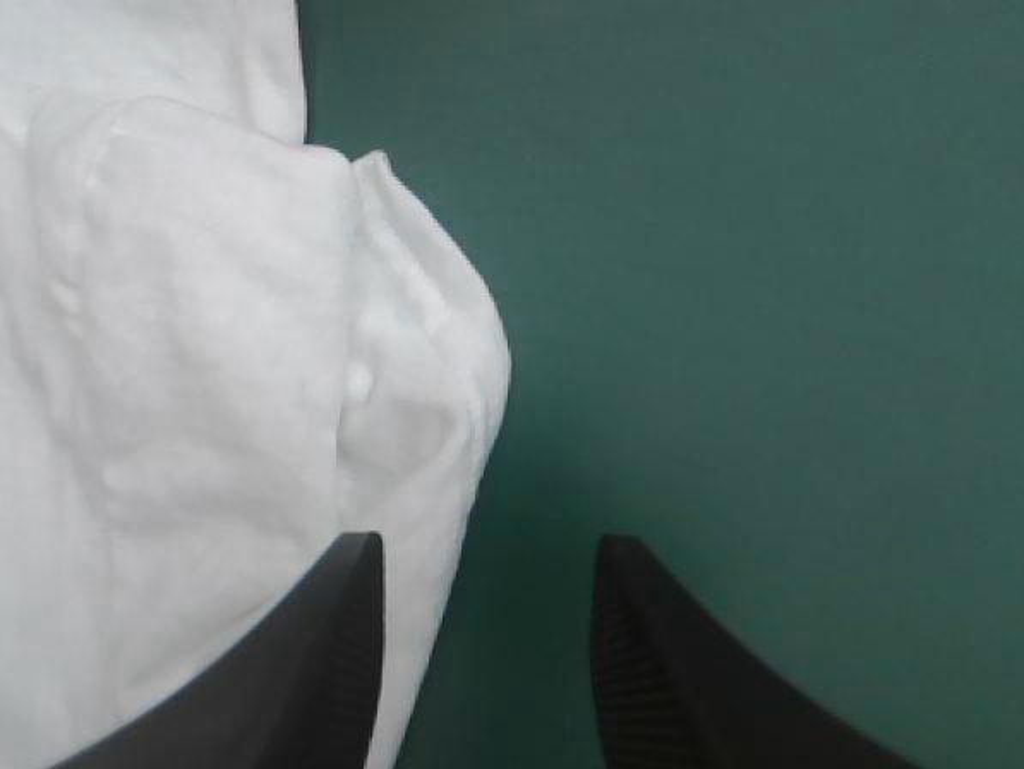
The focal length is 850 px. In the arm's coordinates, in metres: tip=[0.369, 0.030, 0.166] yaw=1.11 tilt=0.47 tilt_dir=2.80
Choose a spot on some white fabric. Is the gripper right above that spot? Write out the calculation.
White fabric: at (218, 352)
Spot straight below the gripper: (503, 538)
Offset right in the image ≈ -0.071 m
Offset up in the image ≈ 0.044 m
Image right, in the arm's axes = (cos(yaw), sin(yaw)) = (cos(1.11), sin(1.11)) = (0.445, 0.896)
Image up, in the arm's axes = (-sin(yaw), cos(yaw)) = (-0.896, 0.445)
Move = offset right · image right + offset up · image up = -0.071 · (0.445, 0.896) + 0.044 · (-0.896, 0.445) = (-0.071, -0.044) m
Target = tip + move = (0.369, 0.030) + (-0.071, -0.044) = (0.298, -0.014) m
Length of the move = √((-0.071)² + (-0.044)²) = 0.084 m
Lined up (within 0.02 m)? 0.084 ≥ 0.02, so no
